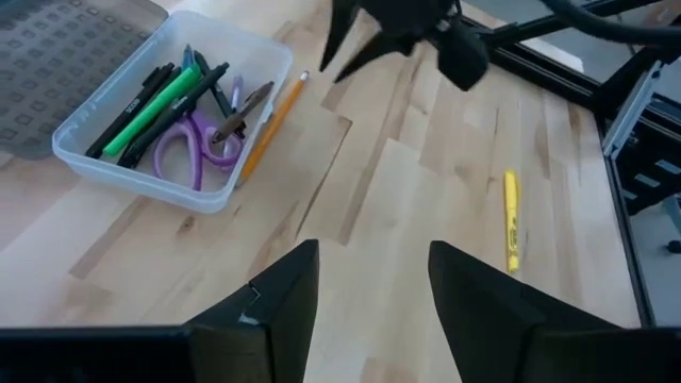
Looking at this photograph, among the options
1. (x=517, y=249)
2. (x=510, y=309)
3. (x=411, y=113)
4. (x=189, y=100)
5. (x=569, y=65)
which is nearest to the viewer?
(x=510, y=309)

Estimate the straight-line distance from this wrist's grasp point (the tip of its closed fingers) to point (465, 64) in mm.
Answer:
196

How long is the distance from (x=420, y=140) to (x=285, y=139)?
164mm

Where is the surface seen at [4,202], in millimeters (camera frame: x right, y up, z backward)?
(-246, -6, -247)

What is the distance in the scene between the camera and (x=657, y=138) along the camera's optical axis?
593 millimetres

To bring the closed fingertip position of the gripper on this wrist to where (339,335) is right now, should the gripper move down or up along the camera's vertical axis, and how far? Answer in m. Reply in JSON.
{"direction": "down", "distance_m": 0.089}

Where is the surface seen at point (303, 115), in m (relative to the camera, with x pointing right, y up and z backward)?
(-0.044, 0.088, -0.382)

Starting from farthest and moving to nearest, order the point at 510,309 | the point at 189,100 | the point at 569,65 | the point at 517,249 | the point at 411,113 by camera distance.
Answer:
1. the point at 569,65
2. the point at 411,113
3. the point at 517,249
4. the point at 189,100
5. the point at 510,309

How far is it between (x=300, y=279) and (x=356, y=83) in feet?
1.307

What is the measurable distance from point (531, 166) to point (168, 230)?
0.431m

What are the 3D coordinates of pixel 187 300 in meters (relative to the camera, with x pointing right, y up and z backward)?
(-0.112, -0.076, -0.248)

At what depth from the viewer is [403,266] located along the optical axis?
314 mm

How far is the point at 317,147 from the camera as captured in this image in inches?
14.29

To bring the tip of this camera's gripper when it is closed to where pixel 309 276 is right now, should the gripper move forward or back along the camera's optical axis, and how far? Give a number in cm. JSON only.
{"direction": "back", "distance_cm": 2.3}

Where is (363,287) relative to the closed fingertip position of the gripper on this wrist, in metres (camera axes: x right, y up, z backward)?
(0.007, -0.060, -0.183)

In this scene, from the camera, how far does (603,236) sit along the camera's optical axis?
415 mm

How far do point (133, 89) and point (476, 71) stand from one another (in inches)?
11.97

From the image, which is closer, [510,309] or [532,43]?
[510,309]

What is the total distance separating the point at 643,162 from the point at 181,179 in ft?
2.506

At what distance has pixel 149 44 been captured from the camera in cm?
34.6

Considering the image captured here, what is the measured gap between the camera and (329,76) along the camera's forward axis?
0.433 metres

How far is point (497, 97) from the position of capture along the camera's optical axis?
52.0cm

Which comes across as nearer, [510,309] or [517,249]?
[510,309]

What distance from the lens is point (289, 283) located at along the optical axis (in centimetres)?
7.4

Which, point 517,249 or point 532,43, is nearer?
point 517,249

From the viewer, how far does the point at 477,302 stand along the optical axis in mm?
75

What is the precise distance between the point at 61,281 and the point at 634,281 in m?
0.552
